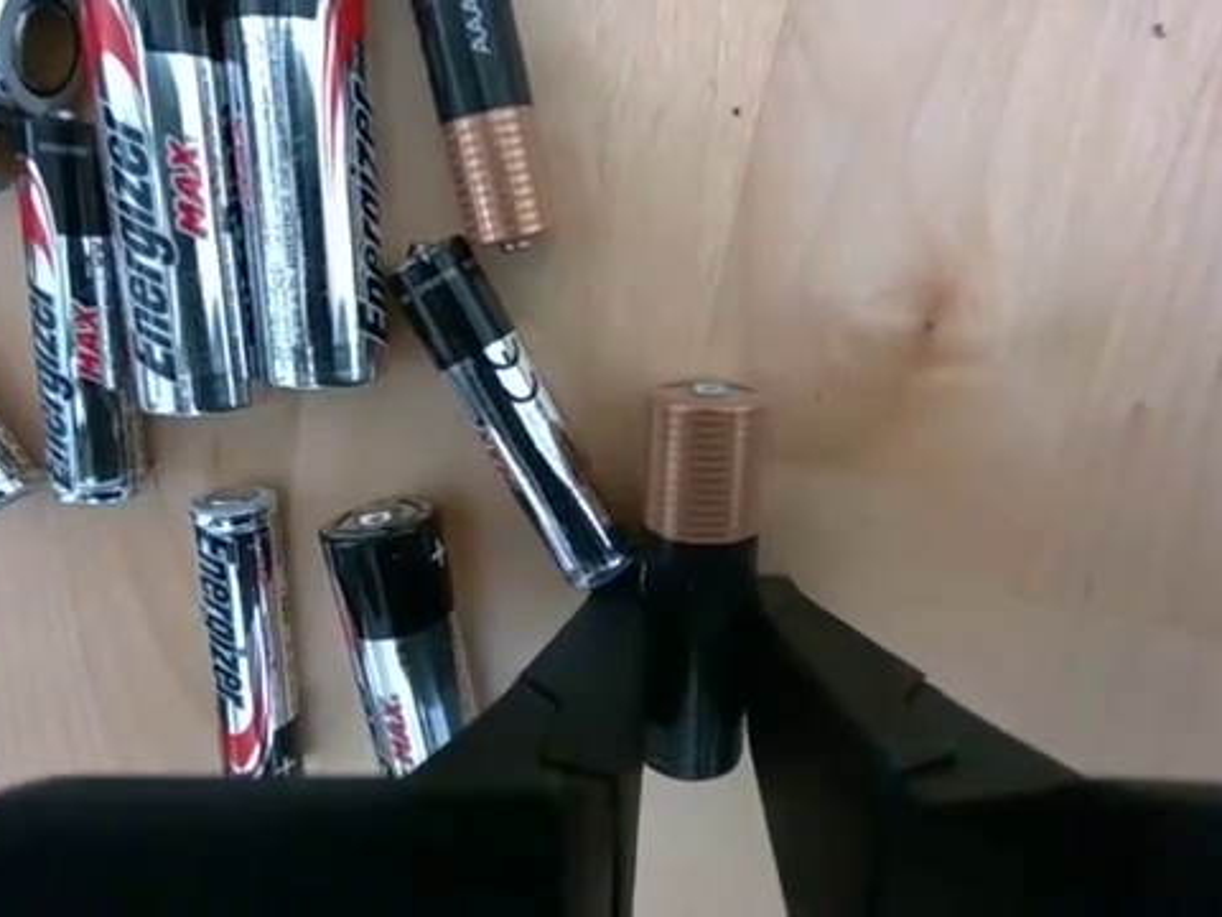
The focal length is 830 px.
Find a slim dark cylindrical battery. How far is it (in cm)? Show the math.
Location: (82, 355)
Edge pixels: (54, 119), (102, 503)
Size in the image = sqrt((102 - 54)**2 + (503 - 119)**2) = 387 px
True size ~ 4.0 cm
Distance = focal length * true size / size in the image = 830 * 4.0 / 387 = 8.6 cm
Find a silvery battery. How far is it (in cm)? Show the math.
Location: (296, 39)
Edge pixels: (245, 197), (377, 186)
Size in the image = sqrt((377 - 245)**2 + (197 - 186)**2) = 132 px
True size ~ 1.2 cm
Distance = focal length * true size / size in the image = 830 * 1.2 / 132 = 7.5 cm
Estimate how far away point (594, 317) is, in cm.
9.0
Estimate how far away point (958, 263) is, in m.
0.089
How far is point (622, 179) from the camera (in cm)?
8.6
